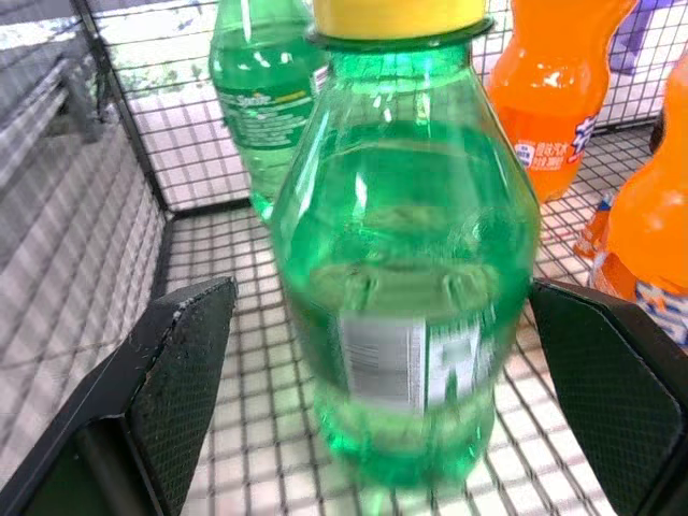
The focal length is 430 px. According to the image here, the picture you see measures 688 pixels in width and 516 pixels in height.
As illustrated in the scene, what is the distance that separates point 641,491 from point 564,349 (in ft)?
0.089

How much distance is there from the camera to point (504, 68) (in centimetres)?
21.9

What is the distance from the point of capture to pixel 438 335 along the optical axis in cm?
9.2

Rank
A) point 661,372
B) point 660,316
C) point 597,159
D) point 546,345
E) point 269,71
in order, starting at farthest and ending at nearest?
point 597,159, point 269,71, point 660,316, point 546,345, point 661,372

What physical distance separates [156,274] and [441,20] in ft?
0.799

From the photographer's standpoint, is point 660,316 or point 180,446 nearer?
point 180,446

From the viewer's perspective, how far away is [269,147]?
213mm

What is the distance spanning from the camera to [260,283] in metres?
0.251

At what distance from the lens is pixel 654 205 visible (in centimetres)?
12.7

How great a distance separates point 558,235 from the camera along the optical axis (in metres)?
0.253

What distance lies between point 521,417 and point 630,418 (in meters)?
0.118

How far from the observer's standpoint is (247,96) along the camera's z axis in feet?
0.641

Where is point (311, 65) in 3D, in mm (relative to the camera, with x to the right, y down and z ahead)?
(-15, -90, 194)

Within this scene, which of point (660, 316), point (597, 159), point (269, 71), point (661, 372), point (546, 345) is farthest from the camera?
point (597, 159)

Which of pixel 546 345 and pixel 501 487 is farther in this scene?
pixel 501 487

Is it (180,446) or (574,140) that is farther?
(574,140)

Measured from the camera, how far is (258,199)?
0.249m

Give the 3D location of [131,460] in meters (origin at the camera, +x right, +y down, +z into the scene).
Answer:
(-0.030, 0.028, 0.059)

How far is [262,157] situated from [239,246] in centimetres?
8.0

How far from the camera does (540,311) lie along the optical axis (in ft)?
0.312

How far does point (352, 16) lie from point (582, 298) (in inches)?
2.58

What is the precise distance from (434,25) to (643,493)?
80 mm

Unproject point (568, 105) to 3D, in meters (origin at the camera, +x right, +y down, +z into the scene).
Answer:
(0.114, -0.078, 0.213)
